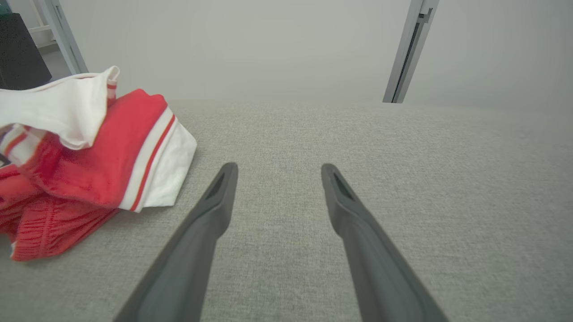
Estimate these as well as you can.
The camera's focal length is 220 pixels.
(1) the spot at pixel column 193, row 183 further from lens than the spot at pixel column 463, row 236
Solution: yep
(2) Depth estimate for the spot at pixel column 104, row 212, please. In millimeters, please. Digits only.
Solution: 173
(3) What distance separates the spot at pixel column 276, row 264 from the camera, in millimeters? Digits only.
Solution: 155
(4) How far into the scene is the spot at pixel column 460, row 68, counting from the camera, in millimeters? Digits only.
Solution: 605
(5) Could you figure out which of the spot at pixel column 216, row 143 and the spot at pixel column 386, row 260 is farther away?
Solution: spot at pixel column 216, row 143
